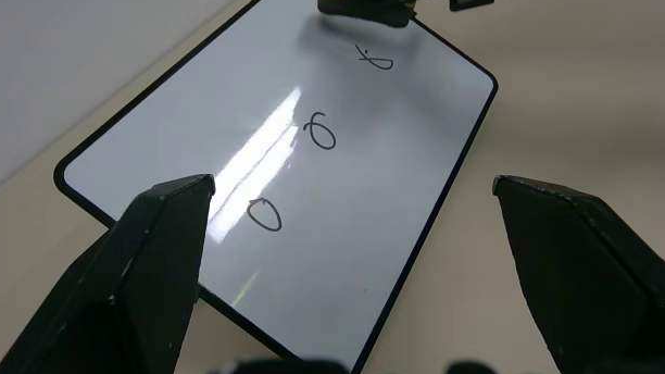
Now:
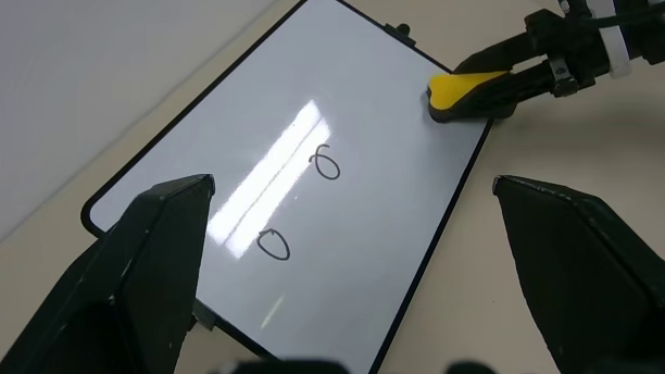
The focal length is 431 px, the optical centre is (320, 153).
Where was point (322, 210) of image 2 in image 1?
[316, 181]
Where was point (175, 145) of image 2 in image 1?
[161, 106]
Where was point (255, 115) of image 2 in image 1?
[248, 79]
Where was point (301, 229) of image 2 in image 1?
[294, 200]
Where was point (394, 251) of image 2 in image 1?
[391, 226]
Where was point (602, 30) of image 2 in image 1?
moved
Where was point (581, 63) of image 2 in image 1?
moved
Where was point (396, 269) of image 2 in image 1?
[391, 244]
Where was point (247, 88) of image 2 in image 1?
[239, 51]
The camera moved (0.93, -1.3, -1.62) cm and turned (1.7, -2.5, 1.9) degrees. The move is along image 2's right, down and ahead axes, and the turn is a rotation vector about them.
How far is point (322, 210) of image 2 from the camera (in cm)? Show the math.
In image 1: (316, 181)
Lens distortion: small
With the camera's turn undone = (316, 181) rotated by (-1.7, 2.5, -1.9) degrees = (336, 194)
Parallax in y = 194 − 210 = -16 px
Pixels from centre = 194 − 153 = 41 px
Depth = (focal length × move down − pixels from centre × move ahead) ÷ parallax = (431 × (-1.3) − 41 × (-1.62)) ÷ (-16) = (-560.3 − (-66.42)) ÷ (-16) = -493.88 ÷ (-16) = 30.9 cm
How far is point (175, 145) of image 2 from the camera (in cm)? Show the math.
In image 1: (161, 106)
Lens distortion: small
With the camera's turn undone = (161, 106) rotated by (-1.7, 2.5, -1.9) degrees = (181, 124)
Parallax in y = 124 − 145 = -21 px
Pixels from centre = 124 − 153 = -29 px
Depth = (focal length × move down − pixels from centre × move ahead) ÷ parallax = (431 × (-1.3) − (-29) × (-1.62)) ÷ (-21) = (-560.3 − 46.98) ÷ (-21) = -607.28 ÷ (-21) = 28.9 cm
